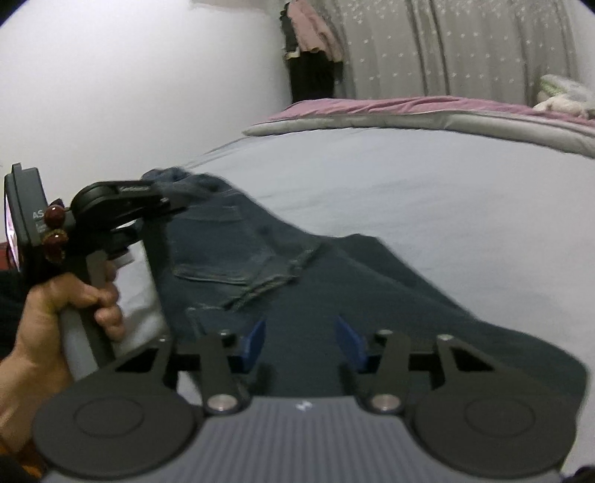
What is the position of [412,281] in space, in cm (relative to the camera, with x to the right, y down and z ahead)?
(8.5, 1.9, 20.4)

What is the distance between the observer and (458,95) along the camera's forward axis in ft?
5.51

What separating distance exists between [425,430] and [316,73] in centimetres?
260.3

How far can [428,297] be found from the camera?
17.8 cm

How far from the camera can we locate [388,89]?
77.34 inches

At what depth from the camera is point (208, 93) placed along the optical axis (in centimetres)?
165.9

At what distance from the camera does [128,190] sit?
7.49 inches

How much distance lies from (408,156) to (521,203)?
316 mm

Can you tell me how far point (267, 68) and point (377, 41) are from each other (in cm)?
98.6

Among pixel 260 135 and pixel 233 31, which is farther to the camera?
pixel 233 31

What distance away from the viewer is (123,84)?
1177 mm

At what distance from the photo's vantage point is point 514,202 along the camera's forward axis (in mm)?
334

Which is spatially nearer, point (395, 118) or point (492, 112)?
point (492, 112)

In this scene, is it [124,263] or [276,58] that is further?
[276,58]

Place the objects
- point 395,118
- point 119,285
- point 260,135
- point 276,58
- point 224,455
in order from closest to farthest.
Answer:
point 224,455 → point 119,285 → point 395,118 → point 260,135 → point 276,58

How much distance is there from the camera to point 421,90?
181.7cm

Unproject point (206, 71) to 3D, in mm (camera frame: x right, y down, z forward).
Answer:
(-703, -1347, 1594)

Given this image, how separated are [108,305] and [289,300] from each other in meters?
0.15

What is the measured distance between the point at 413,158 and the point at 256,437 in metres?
0.64

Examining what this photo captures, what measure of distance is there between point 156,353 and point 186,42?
85.93 inches

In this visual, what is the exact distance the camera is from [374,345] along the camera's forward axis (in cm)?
9.4

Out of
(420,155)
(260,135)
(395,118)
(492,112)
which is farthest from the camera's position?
(260,135)

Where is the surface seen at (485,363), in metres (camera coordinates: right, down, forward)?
(0.055, 0.032, 0.065)
